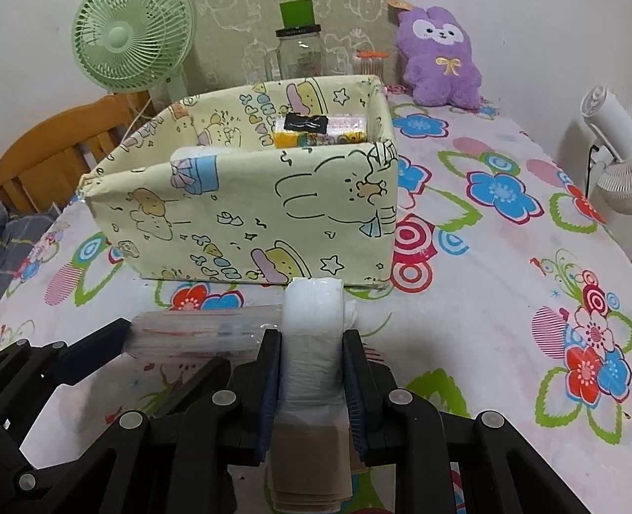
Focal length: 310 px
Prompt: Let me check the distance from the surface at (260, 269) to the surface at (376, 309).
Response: 7.6 cm.

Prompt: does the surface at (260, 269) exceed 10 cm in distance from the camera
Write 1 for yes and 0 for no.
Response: 1

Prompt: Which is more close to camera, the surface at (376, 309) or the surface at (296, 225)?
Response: The surface at (296, 225).

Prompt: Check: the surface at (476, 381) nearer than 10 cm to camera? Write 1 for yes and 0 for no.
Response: 0

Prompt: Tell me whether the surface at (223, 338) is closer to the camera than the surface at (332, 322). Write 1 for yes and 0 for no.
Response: 0

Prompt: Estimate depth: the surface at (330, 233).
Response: 15.5 cm.

